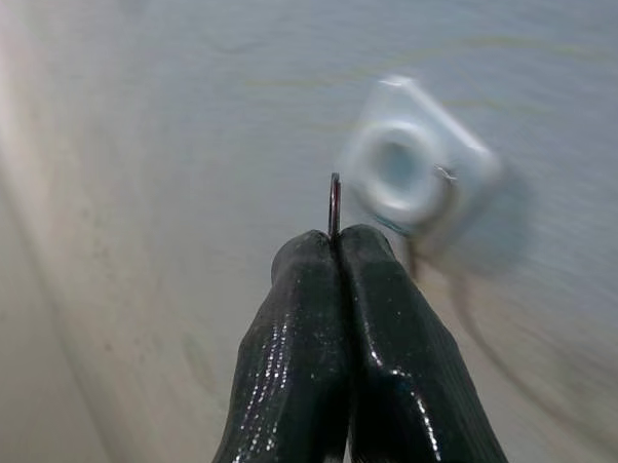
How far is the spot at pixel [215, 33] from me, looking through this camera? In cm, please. 18.4 cm
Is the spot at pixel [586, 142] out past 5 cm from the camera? yes
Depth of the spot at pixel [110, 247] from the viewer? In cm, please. 45.9 cm
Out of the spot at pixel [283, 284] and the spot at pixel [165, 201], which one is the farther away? the spot at pixel [165, 201]
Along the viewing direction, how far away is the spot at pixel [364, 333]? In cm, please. 6.4 cm
